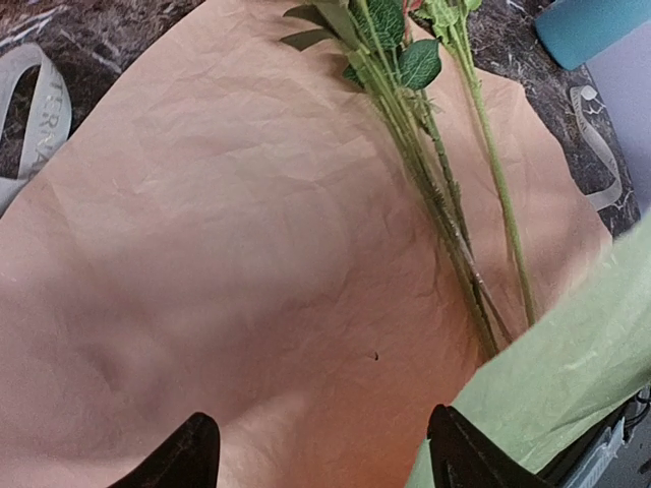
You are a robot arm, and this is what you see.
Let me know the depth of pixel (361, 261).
18.9cm.
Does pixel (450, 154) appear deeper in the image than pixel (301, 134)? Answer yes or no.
Yes.
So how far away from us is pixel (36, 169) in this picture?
12.8cm.
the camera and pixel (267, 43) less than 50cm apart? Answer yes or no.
Yes.
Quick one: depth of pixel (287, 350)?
16.4cm.
